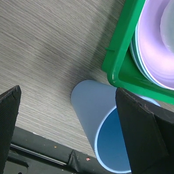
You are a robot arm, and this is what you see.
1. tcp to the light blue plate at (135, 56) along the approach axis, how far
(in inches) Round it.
4 inches
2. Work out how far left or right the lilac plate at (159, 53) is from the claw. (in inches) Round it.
right by 6 inches
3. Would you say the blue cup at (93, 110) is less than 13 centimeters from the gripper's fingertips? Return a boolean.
true
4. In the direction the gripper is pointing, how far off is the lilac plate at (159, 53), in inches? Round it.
5 inches
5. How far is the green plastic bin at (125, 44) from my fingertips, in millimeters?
122 millimeters
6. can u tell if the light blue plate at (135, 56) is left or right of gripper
right
